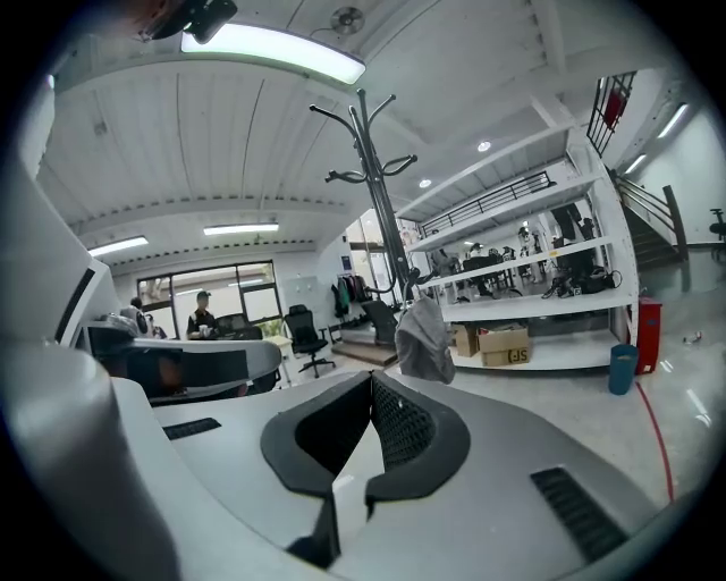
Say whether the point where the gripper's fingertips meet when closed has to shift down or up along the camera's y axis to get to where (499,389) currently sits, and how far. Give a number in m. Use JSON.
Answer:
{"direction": "down", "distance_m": 0.781}

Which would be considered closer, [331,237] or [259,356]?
[259,356]

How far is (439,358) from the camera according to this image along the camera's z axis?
0.27 metres

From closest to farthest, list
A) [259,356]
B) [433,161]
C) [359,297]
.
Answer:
[259,356]
[433,161]
[359,297]

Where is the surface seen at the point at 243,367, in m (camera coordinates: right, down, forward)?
(-0.079, 0.049, 0.088)

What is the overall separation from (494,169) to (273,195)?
283.0 centimetres

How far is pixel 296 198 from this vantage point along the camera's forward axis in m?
2.51

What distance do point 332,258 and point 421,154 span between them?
3576 mm

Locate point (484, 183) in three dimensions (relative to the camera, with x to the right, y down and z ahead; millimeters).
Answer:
(1141, -1048, 1344)

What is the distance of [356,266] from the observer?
17.360ft

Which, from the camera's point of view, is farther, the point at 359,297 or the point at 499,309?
the point at 359,297

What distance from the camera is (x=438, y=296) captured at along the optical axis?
85.81 inches

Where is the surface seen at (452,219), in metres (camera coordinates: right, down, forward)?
(1.019, -0.860, 1.911)

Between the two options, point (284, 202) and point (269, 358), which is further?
point (284, 202)

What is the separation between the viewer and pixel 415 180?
254.0 cm

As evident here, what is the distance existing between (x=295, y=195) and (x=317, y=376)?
286.3 cm

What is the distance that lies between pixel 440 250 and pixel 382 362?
5.476 ft

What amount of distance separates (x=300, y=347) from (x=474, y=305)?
8.321 feet

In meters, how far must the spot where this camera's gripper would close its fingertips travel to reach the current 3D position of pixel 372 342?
3.07

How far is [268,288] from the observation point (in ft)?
12.71

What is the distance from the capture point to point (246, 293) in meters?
3.57

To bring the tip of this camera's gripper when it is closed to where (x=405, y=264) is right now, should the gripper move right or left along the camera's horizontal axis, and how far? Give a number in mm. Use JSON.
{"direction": "right", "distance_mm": 101}

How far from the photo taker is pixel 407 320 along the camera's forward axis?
32.6 centimetres

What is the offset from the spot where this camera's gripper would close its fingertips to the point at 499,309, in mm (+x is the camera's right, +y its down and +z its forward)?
(1188, 128, 1225)

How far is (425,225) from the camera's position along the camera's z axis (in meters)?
2.16

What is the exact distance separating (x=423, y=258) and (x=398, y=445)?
2.25m

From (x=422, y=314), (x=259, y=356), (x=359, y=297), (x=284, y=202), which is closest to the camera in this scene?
(x=259, y=356)
